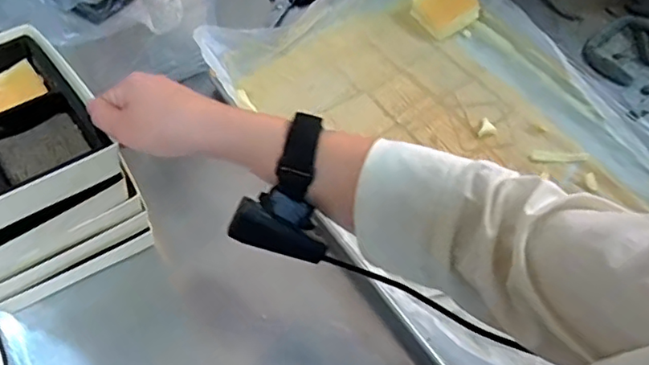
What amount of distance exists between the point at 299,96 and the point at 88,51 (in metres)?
0.271

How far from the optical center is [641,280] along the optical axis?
0.281m

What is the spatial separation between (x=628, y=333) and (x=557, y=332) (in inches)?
1.69

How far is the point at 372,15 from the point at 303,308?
44.8 centimetres

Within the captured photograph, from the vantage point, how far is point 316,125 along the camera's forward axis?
1.335 ft

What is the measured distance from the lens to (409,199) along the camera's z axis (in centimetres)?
37.3

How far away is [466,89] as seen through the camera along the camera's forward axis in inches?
30.08

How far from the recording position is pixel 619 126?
709 mm

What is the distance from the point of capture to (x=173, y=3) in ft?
1.985

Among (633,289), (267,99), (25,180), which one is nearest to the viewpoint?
(633,289)

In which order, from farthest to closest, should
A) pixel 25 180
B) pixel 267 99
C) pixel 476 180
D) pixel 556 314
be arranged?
pixel 267 99, pixel 25 180, pixel 476 180, pixel 556 314

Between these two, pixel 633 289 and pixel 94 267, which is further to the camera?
pixel 94 267

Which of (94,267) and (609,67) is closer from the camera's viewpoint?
(94,267)

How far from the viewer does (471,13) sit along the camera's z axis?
806 mm

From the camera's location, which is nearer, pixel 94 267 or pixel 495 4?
pixel 94 267

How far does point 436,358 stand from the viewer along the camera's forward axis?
0.552 meters

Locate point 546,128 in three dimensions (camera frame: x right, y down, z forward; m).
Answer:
(0.275, -0.067, 0.730)

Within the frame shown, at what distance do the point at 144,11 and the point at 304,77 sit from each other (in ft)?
0.782

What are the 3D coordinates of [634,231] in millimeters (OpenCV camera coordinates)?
(161, 26, 307)

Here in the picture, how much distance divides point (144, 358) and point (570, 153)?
0.544m

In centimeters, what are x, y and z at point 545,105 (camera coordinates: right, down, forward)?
(28.1, -9.8, 75.0)

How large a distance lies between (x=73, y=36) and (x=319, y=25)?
1.130 ft

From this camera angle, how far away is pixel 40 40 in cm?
48.9
